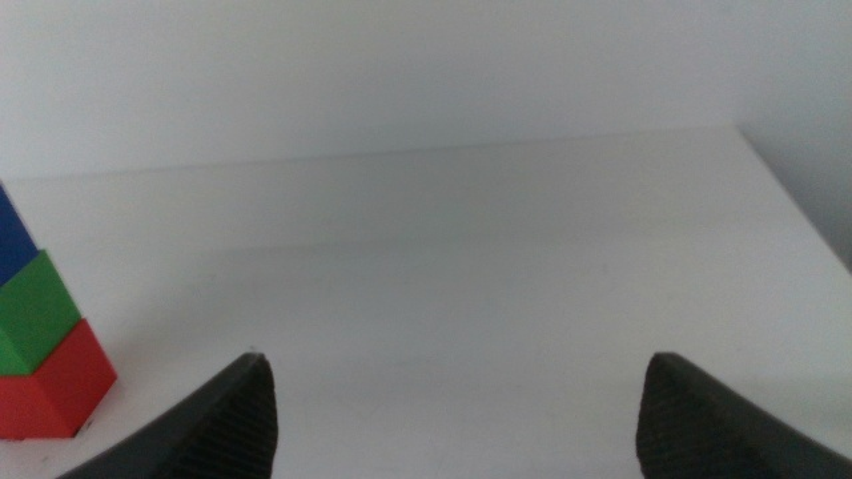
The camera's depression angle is 33°.
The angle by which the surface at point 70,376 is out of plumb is 9°.
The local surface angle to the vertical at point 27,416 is 7°.
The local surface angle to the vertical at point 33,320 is 0°.
